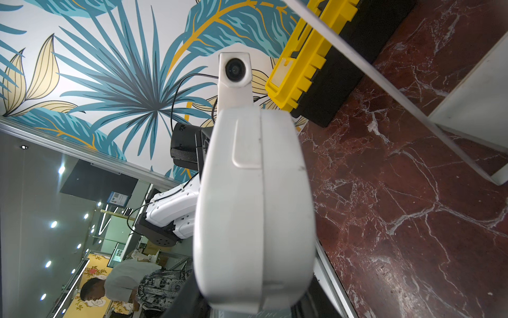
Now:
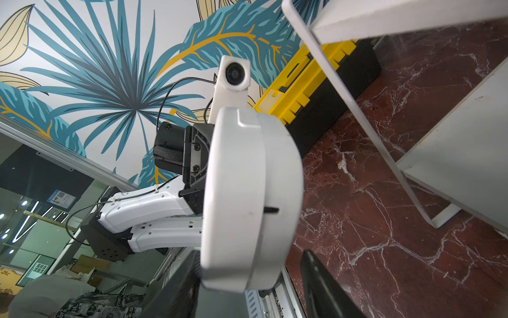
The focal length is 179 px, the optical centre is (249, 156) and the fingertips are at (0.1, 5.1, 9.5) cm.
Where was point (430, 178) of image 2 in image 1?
[477, 127]
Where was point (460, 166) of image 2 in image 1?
out of view
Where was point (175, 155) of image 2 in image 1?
[190, 156]
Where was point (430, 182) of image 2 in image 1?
[477, 133]
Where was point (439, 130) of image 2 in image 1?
[491, 60]
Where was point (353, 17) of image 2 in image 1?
out of view
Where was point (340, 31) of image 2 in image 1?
out of view
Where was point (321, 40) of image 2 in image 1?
out of view
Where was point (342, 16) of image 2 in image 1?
out of view
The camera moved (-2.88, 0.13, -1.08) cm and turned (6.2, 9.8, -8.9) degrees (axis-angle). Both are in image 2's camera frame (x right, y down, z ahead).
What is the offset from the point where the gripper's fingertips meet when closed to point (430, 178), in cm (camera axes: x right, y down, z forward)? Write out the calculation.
Same point in image 1: (477, 127)
Lens distortion: small
Without the rotation = (477, 127) rotated by (-6.2, -9.8, 8.9) degrees = (410, 177)
Shift in x = 410 - 430 = -20 px
Pixels from centre = 410 - 249 = 161 px
Depth = (focal length * move right - pixels from centre * move ahead) / shift = (179 * (-2.88) - 161 * (-1.08)) / (-20) = (-515.52 - (-173.88)) / (-20) = -341.64 / (-20) = 17.1 cm
Right of the camera: about 17.4 cm
Down from the camera: about 1.9 cm
From the fingertips = (right, down, depth) - fingertips = (17.4, 1.9, 17.1) - (0.1, 5.1, 9.5) = (17.3, -3.2, 7.6) cm
Between the fingers? no
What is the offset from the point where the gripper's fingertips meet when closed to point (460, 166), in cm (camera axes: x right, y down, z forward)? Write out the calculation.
Same point in image 1: out of view, so can't triangulate
Depth: about 15.9 cm
Right of the camera = (x - centre x) * depth / focal length = (460 - 249) * 15.9 / 179 = 18.7 cm
Down from the camera = (y - centre y) * depth / focal length = (166 - 156) * 15.9 / 179 = 0.9 cm
From the fingertips = (right, down, depth) - fingertips = (18.7, 0.9, 15.9) - (0.1, 5.1, 9.5) = (18.6, -4.2, 6.4) cm
Between the fingers? no
